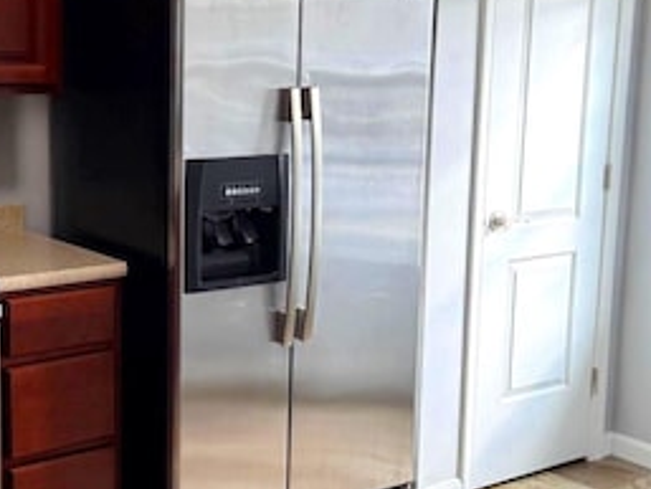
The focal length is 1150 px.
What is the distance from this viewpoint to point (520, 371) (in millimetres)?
3938

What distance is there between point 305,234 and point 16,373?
2.85 feet

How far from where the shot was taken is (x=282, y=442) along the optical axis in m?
3.28

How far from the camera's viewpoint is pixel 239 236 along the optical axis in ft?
10.2

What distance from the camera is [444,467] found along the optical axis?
12.3 ft

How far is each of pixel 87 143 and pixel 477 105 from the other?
120cm

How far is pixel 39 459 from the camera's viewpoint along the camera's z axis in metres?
2.93

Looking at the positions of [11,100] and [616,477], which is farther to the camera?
[616,477]

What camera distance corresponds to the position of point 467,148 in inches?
141

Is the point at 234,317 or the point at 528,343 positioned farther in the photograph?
the point at 528,343

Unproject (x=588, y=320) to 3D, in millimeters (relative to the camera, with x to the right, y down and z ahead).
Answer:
(906, 262, 4130)

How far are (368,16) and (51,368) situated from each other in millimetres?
1287

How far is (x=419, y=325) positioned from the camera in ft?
11.7

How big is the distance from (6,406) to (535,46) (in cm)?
199

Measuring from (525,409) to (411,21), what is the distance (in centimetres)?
143

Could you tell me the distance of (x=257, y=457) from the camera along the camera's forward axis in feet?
10.6

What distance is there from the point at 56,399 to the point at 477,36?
1660 millimetres

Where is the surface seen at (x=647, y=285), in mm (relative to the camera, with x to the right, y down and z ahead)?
(1116, 140, 4180)

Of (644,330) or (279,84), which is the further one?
(644,330)

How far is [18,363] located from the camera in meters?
2.84

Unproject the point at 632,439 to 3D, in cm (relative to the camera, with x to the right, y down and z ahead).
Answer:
(109, 70, 429)
